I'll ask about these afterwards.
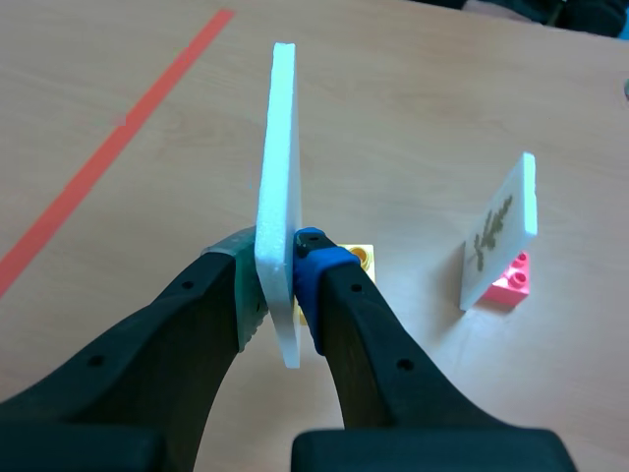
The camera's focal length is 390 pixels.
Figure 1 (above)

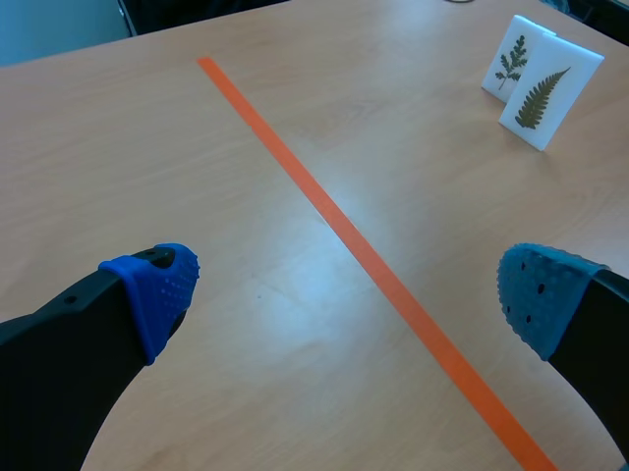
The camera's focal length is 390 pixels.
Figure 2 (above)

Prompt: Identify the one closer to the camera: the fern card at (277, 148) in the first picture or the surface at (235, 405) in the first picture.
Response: the fern card at (277, 148) in the first picture

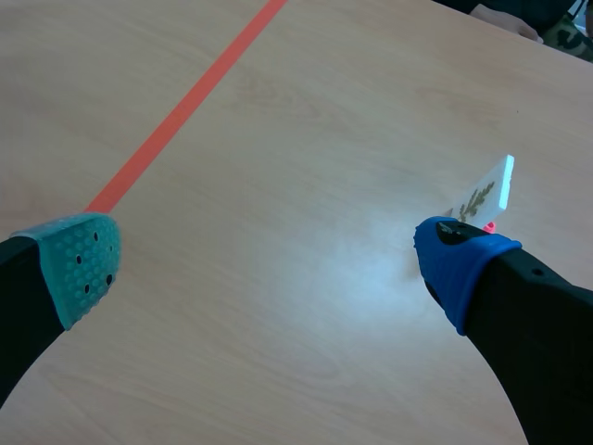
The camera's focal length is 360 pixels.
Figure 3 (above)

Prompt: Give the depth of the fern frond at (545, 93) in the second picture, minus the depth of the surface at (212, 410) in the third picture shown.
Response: 13.0 centimetres

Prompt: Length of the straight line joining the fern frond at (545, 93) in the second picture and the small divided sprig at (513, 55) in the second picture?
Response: roughly 7.4 centimetres

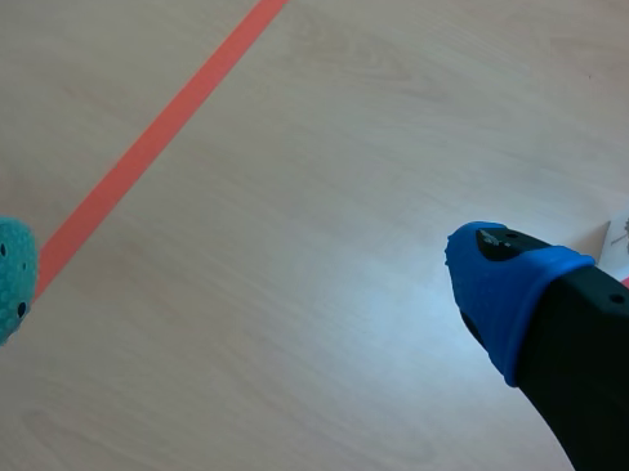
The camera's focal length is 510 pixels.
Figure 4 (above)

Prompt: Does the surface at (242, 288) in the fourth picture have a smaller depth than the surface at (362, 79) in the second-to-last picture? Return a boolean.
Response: true

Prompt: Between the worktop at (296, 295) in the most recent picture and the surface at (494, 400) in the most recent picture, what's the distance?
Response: roughly 13.1 centimetres

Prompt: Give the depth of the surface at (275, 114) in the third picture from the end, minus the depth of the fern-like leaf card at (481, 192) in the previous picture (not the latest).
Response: 11.1 centimetres

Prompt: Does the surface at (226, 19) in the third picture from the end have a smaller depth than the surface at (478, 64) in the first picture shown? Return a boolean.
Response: false

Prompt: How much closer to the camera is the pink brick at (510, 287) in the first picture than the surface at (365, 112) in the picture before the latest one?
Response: 17.3 centimetres

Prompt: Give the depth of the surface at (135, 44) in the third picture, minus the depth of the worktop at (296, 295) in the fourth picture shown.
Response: 11.4 centimetres

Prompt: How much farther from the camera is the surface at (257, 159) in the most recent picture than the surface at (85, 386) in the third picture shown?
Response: 8.4 centimetres

